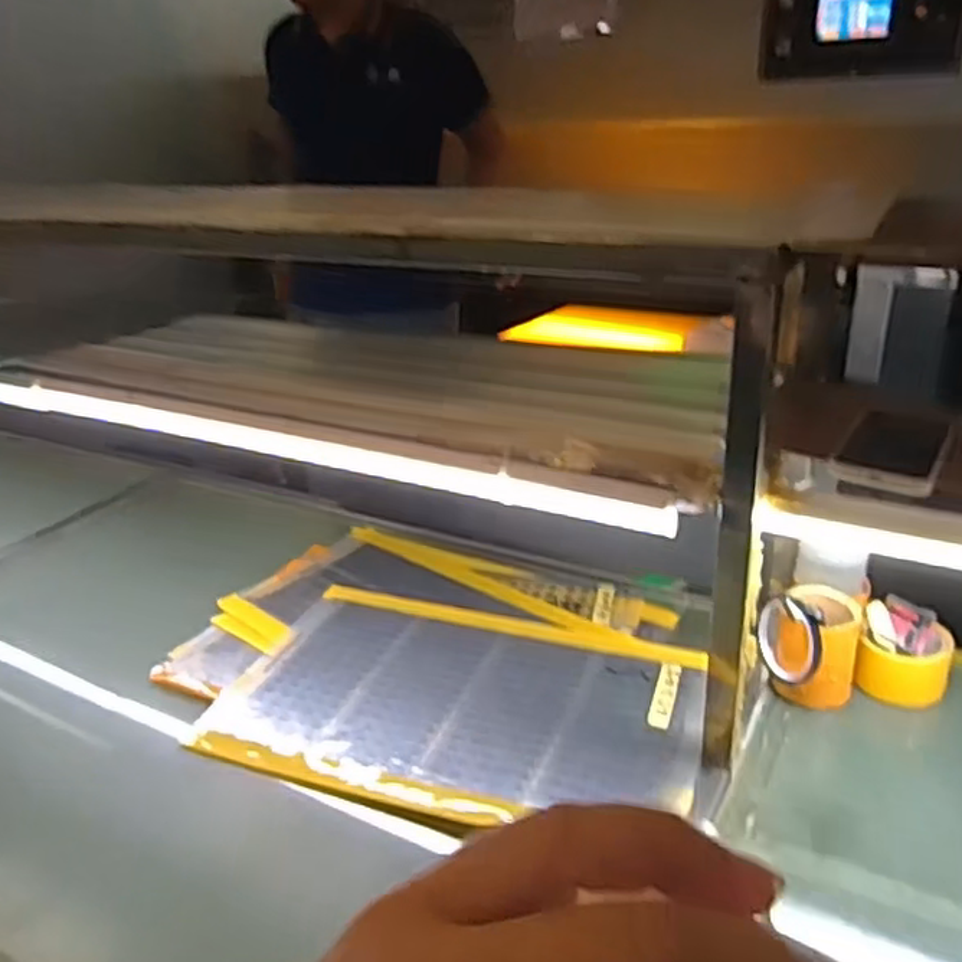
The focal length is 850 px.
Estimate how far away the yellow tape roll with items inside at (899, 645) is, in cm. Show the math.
Endpoints: (900, 598), (900, 708)
True span ~ 12.6 cm
Apparent span = 708 - 598 = 110 px
Depth = focal length * true span / apparent span = 850 * 12.6 / 110 = 97.4 cm
